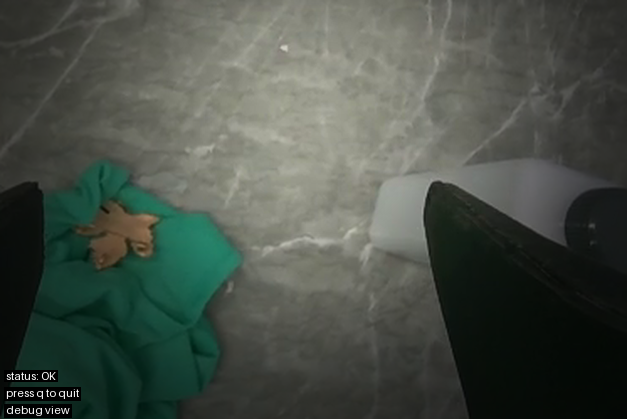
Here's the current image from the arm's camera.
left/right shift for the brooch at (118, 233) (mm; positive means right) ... -73
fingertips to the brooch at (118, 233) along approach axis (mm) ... 105
